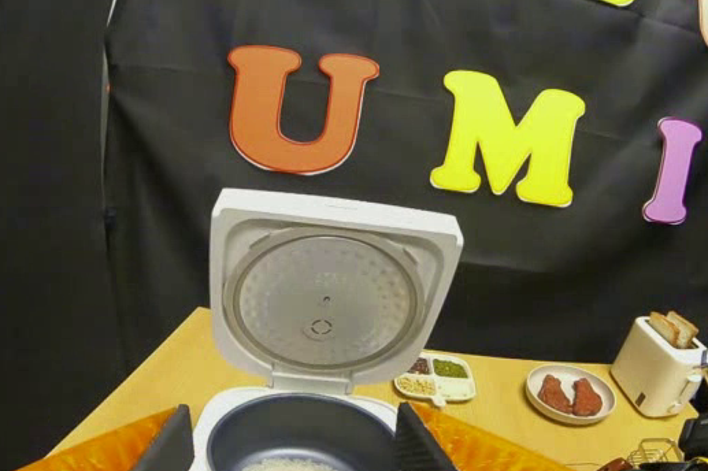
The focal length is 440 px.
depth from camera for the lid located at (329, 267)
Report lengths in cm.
39.5 centimeters

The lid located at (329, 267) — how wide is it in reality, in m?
0.223 meters

